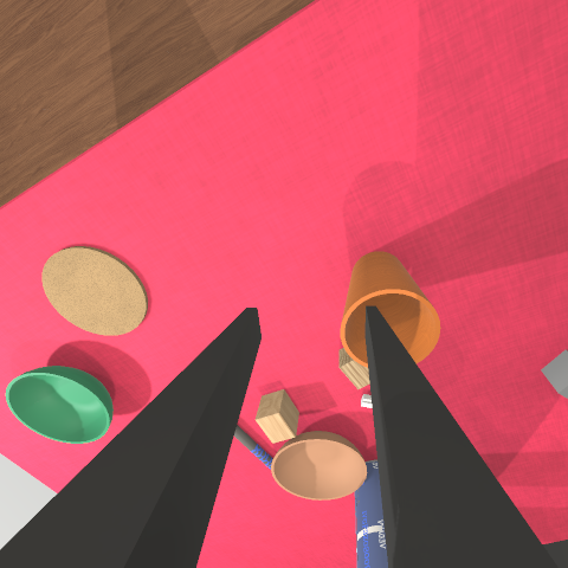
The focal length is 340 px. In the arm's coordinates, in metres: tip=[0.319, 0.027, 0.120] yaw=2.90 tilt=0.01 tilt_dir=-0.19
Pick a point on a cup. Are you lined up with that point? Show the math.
Cup: pixel (393, 307)
Where the gripper would land: (329, 197)
Offset right in the image ≈ 0.052 m
Offset up in the image ≈ -0.089 m
Image right, in the arm's axes = (cos(yaw), sin(yaw)) = (cos(2.90), sin(2.90)) = (-0.971, 0.239)
Image up, in the arm's axes = (-sin(yaw), cos(yaw)) = (-0.239, -0.971)
Move = offset right · image right + offset up · image up = 0.052 · (-0.971, 0.239) + (-0.089) · (-0.239, -0.971) = (-0.029, 0.099) m
New position = tip + move = (0.319, 0.027) + (-0.029, 0.099) = (0.290, 0.126) m
Distance to move = √((-0.029)² + 0.099²) = 0.103 m
Lined up (within 0.02 m)? 0.103 ≥ 0.02, so no
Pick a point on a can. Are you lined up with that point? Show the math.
Can: pixel (370, 521)
Where the gripper would land: (329, 197)
Offset right in the image ≈ 0.035 m
Offset up in the image ≈ -0.320 m
Image right, in the arm's axes = (cos(yaw), sin(yaw)) = (cos(2.90), sin(2.90)) = (-0.971, 0.239)
Image up, in the arm's axes = (-sin(yaw), cos(yaw)) = (-0.239, -0.971)
Move = offset right · image right + offset up · image up = 0.035 · (-0.971, 0.239) + (-0.320) · (-0.239, -0.971) = (0.042, 0.319) m
New position = tip + move = (0.319, 0.027) + (0.042, 0.319) = (0.361, 0.346) m
Distance to move = √(0.042² + 0.319²) = 0.322 m
Lined up (within 0.02 m)? 0.322 ≥ 0.02, so no
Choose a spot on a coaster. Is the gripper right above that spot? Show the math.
Coaster: pixel (95, 290)
Where the gripper would land: (329, 197)
Offset right in the image ≈ -0.217 m
Offset up in the image ≈ -0.079 m
Image right, in the arm's axes = (cos(yaw), sin(yaw)) = (cos(2.90), sin(2.90)) = (-0.971, 0.239)
Image up, in the arm's axes = (-sin(yaw), cos(yaw)) = (-0.239, -0.971)
Move = offset right · image right + offset up · image up = -0.217 · (-0.971, 0.239) + (-0.079) · (-0.239, -0.971) = (0.230, 0.025) m
New position = tip + move = (0.319, 0.027) + (0.230, 0.025) = (0.549, 0.052) m
Distance to move = √(0.230² + 0.025²) = 0.231 m
Lined up (within 0.02 m)? 0.231 ≥ 0.02, so no
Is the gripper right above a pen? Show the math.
Pen: pixel (253, 446)
Where the gripper would land: (329, 197)
Offset right in the image ≈ -0.098 m
Offset up in the image ≈ -0.286 m
Image right, in the arm's axes = (cos(yaw), sin(yaw)) = (cos(2.90), sin(2.90)) = (-0.971, 0.239)
Image up, in the arm's axes = (-sin(yaw), cos(yaw)) = (-0.239, -0.971)
Move = offset right · image right + offset up · image up = -0.098 · (-0.971, 0.239) + (-0.286) · (-0.239, -0.971) = (0.164, 0.254) m
New position = tip + move = (0.319, 0.027) + (0.164, 0.254) = (0.483, 0.281) m
Distance to move = √(0.164² + 0.254²) = 0.302 m
Lined up (within 0.02 m)? 0.302 ≥ 0.02, so no
